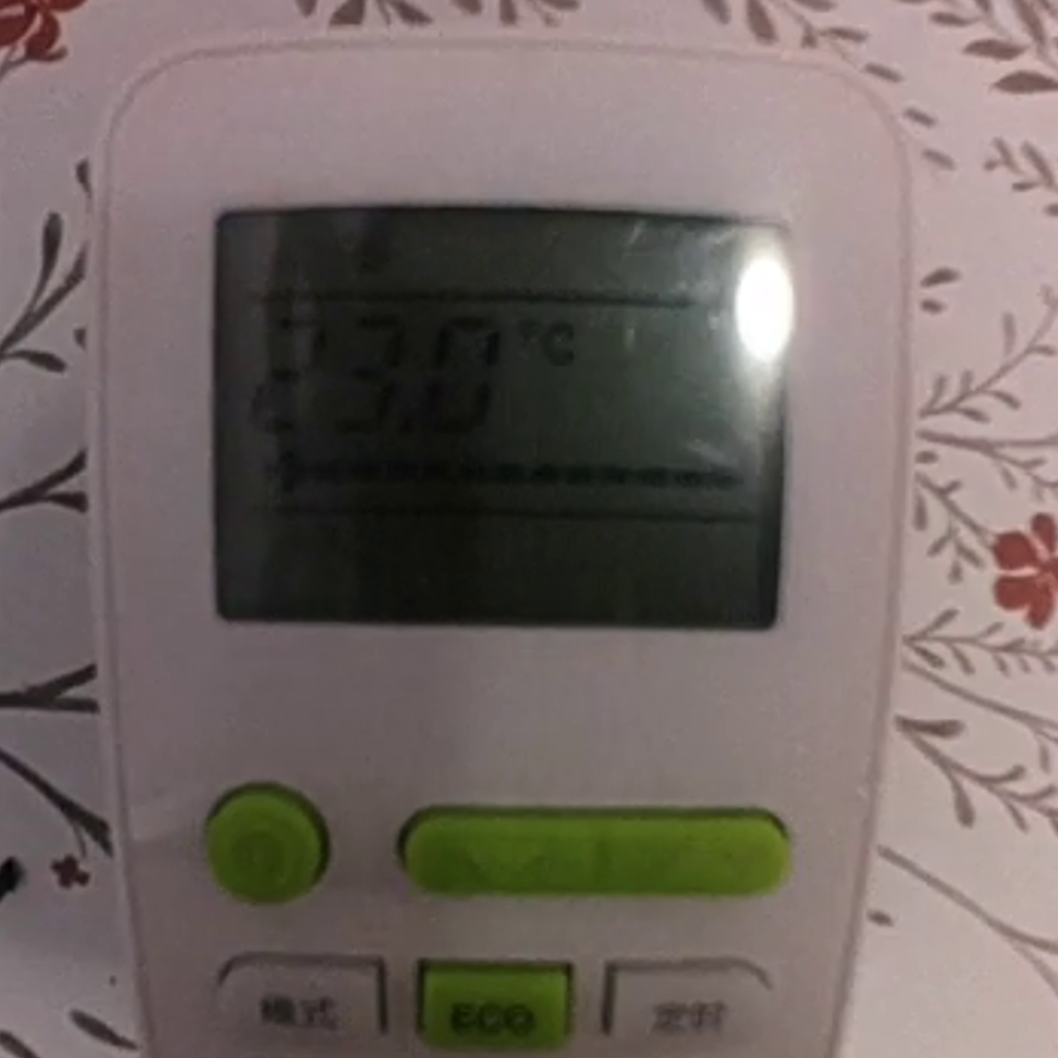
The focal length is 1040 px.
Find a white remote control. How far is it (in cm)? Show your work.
Pixel: (495, 733)
Opposite edges: (111, 721), (885, 721)
Size in the image = 885 − 111 = 774 px
True size ≈ 5.1 cm
Distance = focal length × true size ÷ size in the image = 1040 × 5.1 ÷ 774 = 6.9 cm
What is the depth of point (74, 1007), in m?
0.117
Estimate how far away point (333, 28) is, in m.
0.100
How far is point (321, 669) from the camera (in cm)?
6.4
